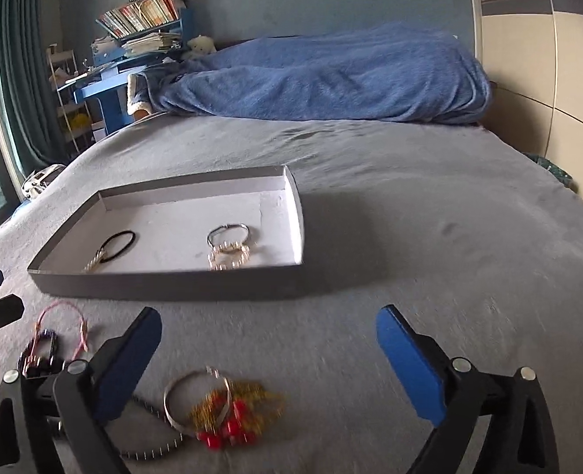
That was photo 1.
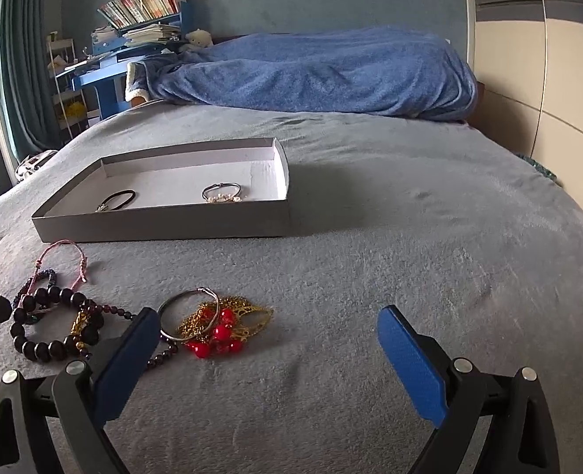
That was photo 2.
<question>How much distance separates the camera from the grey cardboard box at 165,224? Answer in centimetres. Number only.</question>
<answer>22.3</answer>
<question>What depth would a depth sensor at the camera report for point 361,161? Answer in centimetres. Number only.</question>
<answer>41.7</answer>
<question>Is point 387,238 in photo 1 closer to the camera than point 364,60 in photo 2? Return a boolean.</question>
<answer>true</answer>
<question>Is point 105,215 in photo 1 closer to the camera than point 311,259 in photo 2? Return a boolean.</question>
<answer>false</answer>
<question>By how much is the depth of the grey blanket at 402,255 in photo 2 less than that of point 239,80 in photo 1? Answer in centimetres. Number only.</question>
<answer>65.0</answer>
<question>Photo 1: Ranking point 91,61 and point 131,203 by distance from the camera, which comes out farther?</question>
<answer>point 91,61</answer>
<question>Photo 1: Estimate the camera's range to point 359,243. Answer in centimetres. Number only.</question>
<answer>27.0</answer>
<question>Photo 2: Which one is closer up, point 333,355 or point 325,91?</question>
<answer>point 333,355</answer>
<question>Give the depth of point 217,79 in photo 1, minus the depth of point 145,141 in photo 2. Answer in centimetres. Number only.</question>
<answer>34.1</answer>
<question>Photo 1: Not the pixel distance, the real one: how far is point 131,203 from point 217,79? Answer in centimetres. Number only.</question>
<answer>76.2</answer>
